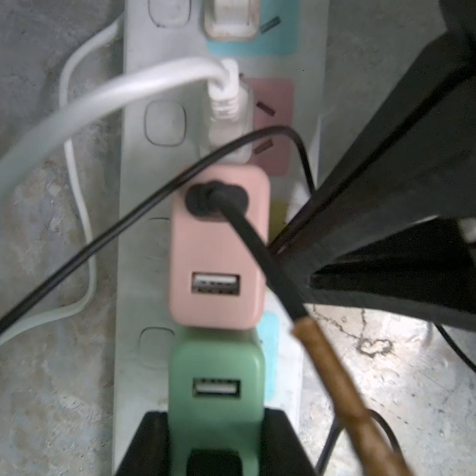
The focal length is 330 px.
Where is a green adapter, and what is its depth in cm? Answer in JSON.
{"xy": [217, 360], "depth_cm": 7.8}
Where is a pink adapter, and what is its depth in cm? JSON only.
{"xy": [217, 279], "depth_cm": 8.5}
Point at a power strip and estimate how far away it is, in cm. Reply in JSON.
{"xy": [279, 59], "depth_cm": 12.9}
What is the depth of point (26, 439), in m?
0.171
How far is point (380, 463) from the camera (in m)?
0.054
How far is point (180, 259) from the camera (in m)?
0.085
